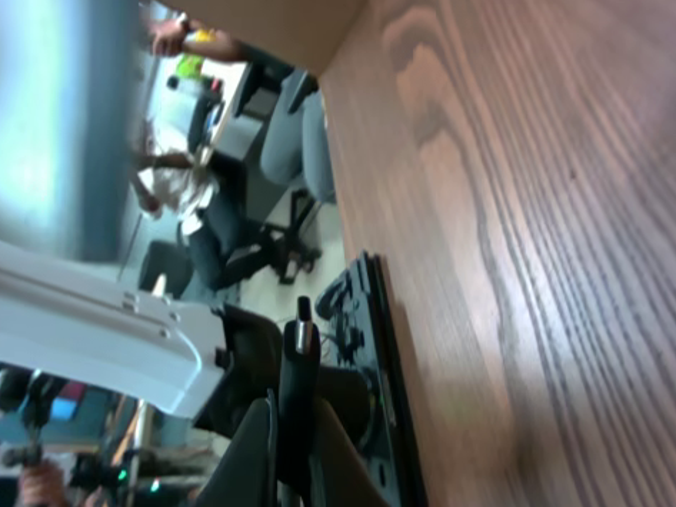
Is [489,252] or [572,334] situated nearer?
[572,334]

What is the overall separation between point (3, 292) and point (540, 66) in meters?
0.378

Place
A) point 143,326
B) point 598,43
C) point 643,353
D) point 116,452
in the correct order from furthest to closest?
point 116,452
point 598,43
point 143,326
point 643,353

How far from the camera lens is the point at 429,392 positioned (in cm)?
36.7

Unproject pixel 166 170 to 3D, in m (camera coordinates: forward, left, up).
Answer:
(2.282, 0.874, 0.422)

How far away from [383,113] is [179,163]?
6.373 feet

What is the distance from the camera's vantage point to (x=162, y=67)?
223.2 centimetres

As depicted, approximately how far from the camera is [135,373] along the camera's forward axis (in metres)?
0.272

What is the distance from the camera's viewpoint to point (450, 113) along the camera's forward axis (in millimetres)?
427

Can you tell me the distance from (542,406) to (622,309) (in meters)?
0.072

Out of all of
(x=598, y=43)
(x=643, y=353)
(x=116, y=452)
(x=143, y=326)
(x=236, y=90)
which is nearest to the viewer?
(x=643, y=353)

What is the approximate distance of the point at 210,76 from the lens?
7.202 ft

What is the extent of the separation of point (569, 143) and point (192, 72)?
2.261m

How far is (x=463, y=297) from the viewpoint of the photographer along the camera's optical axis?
0.359 metres

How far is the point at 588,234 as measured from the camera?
0.932 ft

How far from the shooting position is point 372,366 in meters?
0.391

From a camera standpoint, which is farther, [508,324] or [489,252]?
[489,252]

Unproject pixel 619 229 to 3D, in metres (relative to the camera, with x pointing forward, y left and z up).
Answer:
(0.269, -0.154, 0.013)

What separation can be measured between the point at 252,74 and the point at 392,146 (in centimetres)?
153.0

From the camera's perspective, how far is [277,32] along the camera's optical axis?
0.683 meters

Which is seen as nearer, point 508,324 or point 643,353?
point 643,353

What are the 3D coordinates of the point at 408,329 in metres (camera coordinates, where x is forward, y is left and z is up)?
(0.408, -0.059, -0.065)

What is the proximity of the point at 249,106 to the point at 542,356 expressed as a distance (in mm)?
2051
